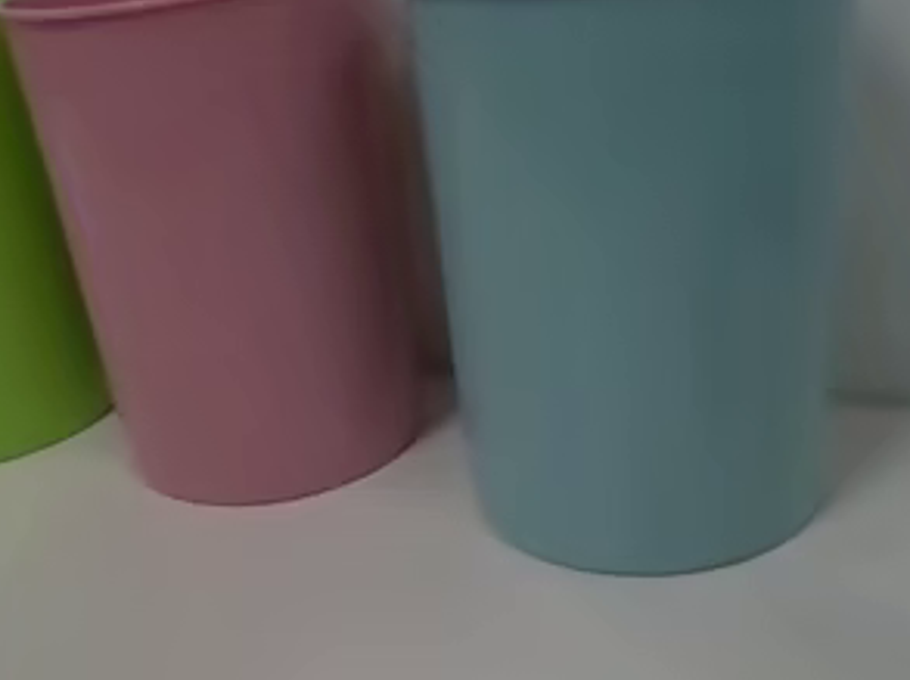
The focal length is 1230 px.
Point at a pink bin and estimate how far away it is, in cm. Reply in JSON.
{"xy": [222, 172], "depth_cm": 48.3}
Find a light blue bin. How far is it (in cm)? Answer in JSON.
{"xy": [638, 181], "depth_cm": 39.6}
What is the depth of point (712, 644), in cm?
43.2
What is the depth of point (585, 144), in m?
0.39
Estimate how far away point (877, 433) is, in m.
0.55
